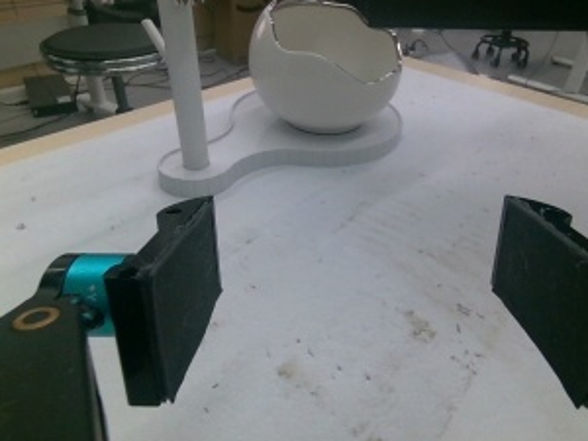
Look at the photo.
Identify whichever of point (383, 279) and point (306, 410) lies farther from the camera.
point (383, 279)
Where along the depth axis is point (210, 26), counting from the camera, in cm?
about 265.0 centimetres
How far away from the viewer does point (147, 324) sit, in cm?
about 7.6 centimetres
Quick one: depth of point (4, 155), in cm?
about 37.0 centimetres
How far does point (294, 271) lie from the point of view of this shot, in cm?
about 26.1 centimetres
Please report the distance between the lens and point (467, 416). Use cm.
about 18.7 centimetres
Please give distance of point (147, 324) from point (210, 26). Use cm.
about 288.7 centimetres
